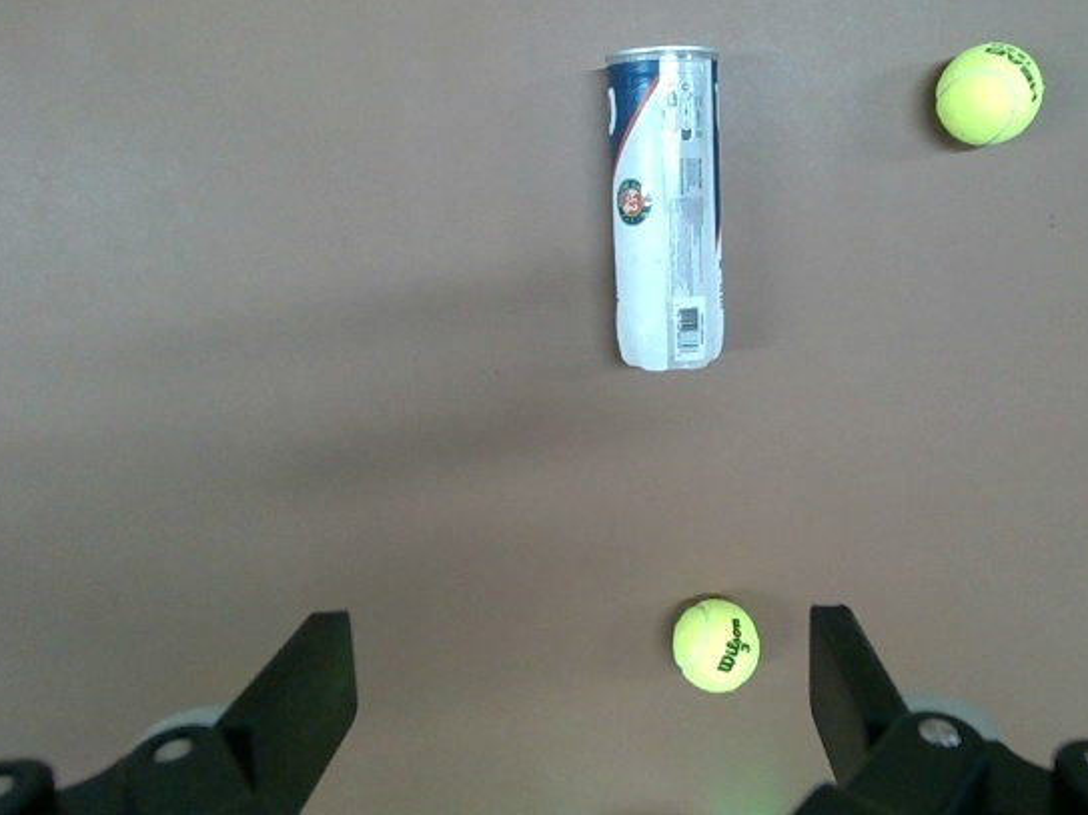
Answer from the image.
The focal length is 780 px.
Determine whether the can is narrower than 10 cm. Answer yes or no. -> Yes.
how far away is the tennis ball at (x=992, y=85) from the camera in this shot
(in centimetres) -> 49.8
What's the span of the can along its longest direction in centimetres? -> 20.5
